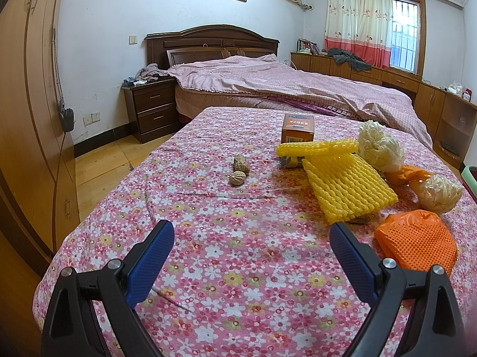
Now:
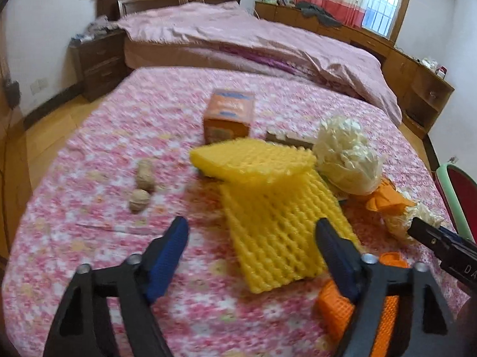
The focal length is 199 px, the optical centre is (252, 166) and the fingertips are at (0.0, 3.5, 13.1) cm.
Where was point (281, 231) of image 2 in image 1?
[343, 183]
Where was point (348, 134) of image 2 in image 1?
[376, 129]
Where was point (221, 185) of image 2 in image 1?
[302, 159]
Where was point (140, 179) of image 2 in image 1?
[239, 164]
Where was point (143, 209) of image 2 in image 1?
[241, 184]
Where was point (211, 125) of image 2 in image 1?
[287, 135]
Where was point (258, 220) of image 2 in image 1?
[328, 176]
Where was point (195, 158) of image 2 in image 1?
[281, 148]
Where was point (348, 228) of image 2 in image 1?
[385, 184]
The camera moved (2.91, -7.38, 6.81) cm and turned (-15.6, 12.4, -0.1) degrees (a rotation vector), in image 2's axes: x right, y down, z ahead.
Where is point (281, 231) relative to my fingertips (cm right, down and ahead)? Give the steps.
Match in image 1: (343, 183)
Lens distortion: small
Without the rotation = (343, 183) rotated by (15.6, -12.4, 0.1) degrees = (296, 129)
Parallax in y = 129 - 231 = -102 px
Pixels from centre = 129 - 166 = -37 px
Depth = (focal length × move down - pixels from centre × move ahead) / parallax = (199 × (-7.38) - (-37) × 6.81) / (-102) = (-1468.62 - (-251.97)) / (-102) = -1216.65 / (-102) = 11.9 cm
Right of the camera ≈ 1.8 cm
Down from the camera ≈ 4.1 cm
Offset = (right, down, depth) - fingertips = (1.8, 4.1, 11.9) - (0.0, 3.5, 13.1) = (1.8, 0.6, -1.2) cm
If I closed now, would that point be between the fingertips? yes
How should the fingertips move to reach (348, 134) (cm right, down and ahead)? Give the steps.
Match in image 1: (376, 129)
Lens distortion: too large to triangulate
Depth ≈ 14.1 cm
Right of the camera ≈ 7.5 cm
Down from the camera ≈ -2.5 cm
Offset = (right, down, depth) - fingertips = (7.5, -2.5, 14.1) - (0.0, 3.5, 13.1) = (7.5, -6.0, 1.0) cm
If I closed now, would that point be between the fingertips? no
